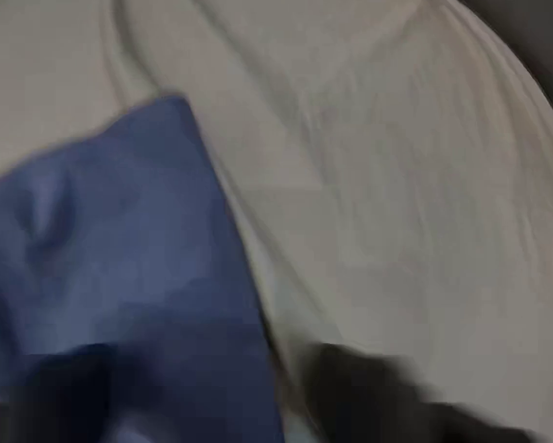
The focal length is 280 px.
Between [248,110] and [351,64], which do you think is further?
[351,64]

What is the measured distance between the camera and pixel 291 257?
110 mm

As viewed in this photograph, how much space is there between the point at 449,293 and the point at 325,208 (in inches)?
2.97

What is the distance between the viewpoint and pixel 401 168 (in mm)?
138

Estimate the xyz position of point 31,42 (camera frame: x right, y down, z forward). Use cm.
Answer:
(-20.5, -17.0, 14.3)

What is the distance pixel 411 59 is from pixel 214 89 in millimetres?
159

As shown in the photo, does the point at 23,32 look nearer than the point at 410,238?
No

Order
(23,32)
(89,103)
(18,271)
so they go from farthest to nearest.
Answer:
(23,32), (89,103), (18,271)

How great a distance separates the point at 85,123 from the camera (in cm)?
11.8

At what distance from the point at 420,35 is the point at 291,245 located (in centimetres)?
24.4

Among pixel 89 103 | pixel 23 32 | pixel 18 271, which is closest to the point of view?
pixel 18 271

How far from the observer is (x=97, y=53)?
0.460ft

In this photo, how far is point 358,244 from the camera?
4.64 inches

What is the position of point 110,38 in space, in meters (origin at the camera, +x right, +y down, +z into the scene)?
(-0.112, -0.138, 0.147)

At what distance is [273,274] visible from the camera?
0.106 m

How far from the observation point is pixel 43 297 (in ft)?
0.308

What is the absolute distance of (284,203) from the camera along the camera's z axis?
11.8 centimetres

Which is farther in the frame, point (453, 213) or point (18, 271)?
point (453, 213)

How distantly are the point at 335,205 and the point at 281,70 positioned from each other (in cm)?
8.9

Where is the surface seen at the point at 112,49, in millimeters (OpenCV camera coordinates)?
(-105, -122, 142)

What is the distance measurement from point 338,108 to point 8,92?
0.231m

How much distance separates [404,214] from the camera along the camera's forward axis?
12.8 cm

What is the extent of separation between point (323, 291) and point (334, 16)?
0.691ft
